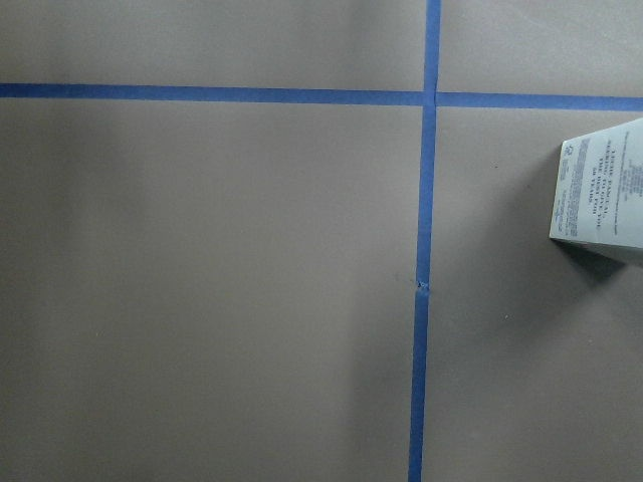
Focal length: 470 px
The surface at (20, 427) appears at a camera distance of 350 mm.
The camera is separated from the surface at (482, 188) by 335 mm.
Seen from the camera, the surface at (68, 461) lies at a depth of 352 mm.
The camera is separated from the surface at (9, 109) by 331 mm.
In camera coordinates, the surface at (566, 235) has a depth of 316 mm.
